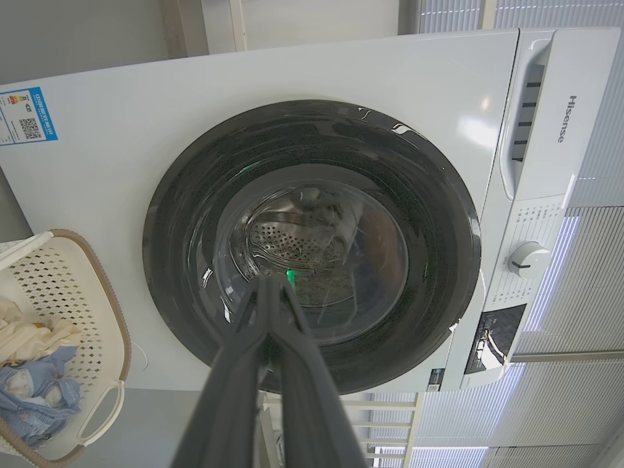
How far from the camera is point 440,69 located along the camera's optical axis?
1.138 feet

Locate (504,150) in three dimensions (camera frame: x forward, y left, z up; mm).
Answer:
(404, -230, 100)

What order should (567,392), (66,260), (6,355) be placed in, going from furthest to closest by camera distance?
(567,392), (66,260), (6,355)

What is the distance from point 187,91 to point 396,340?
44.5 cm

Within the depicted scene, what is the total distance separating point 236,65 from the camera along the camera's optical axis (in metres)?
0.34

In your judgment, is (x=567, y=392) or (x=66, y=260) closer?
(x=66, y=260)

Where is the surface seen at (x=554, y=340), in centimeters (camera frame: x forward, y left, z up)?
(160.6, -113.7, -50.3)

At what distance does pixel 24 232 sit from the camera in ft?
1.43

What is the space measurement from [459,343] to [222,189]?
456 millimetres

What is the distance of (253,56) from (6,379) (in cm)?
47.2

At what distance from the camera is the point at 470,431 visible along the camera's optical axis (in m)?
1.94

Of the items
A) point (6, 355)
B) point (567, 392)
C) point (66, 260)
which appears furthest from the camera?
point (567, 392)

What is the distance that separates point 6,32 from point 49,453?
0.59 meters

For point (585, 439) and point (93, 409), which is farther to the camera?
point (585, 439)

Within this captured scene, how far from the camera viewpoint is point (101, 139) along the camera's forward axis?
36.8 cm

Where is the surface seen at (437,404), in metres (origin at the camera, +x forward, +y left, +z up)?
(1.828, -0.676, -0.932)

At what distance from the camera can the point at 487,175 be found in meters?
0.42

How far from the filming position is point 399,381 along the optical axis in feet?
1.92

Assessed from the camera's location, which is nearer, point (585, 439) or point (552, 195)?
point (552, 195)

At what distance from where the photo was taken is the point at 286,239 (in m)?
0.51

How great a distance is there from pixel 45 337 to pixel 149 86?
366 millimetres

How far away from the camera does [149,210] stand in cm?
38.7

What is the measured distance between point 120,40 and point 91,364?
0.70 m
